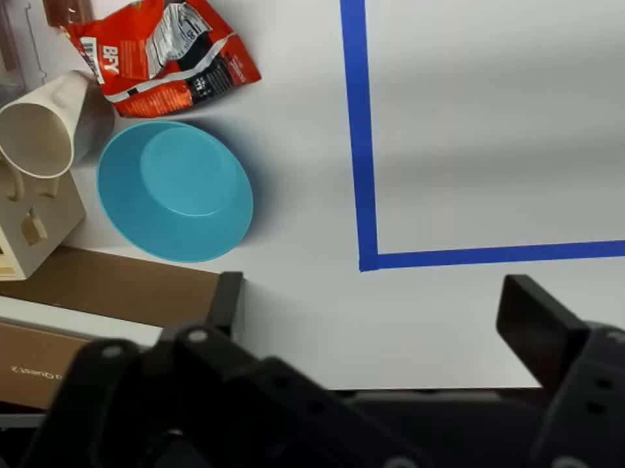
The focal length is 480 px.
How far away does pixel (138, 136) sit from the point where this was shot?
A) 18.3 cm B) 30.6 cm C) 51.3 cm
C) 51.3 cm
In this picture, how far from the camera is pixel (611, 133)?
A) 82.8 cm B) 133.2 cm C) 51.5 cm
C) 51.5 cm
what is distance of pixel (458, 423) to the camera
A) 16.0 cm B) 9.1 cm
B) 9.1 cm
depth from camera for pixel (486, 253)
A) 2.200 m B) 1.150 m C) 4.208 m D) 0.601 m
D) 0.601 m
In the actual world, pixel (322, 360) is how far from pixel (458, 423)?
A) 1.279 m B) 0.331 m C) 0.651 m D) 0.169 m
C) 0.651 m
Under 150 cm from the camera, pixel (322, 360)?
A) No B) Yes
B) Yes
